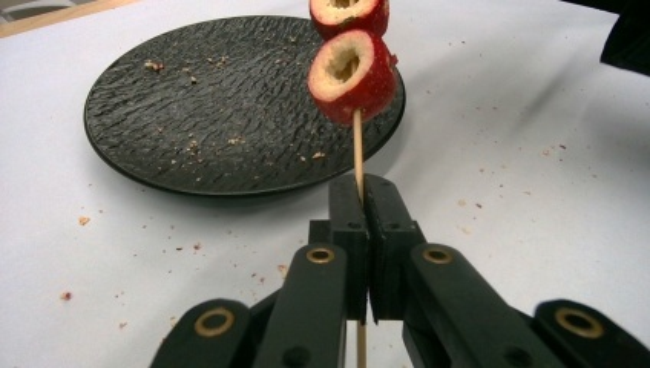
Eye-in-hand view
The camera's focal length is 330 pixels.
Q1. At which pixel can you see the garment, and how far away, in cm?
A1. No garment in view, so I can't say.

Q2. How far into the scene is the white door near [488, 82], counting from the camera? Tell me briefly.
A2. I can't find the white door in this picture.

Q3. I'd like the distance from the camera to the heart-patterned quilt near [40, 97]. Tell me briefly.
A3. The camera can't see the heart-patterned quilt from here.

Q4. Do you have the plate in sight? (yes/no)
A4. yes

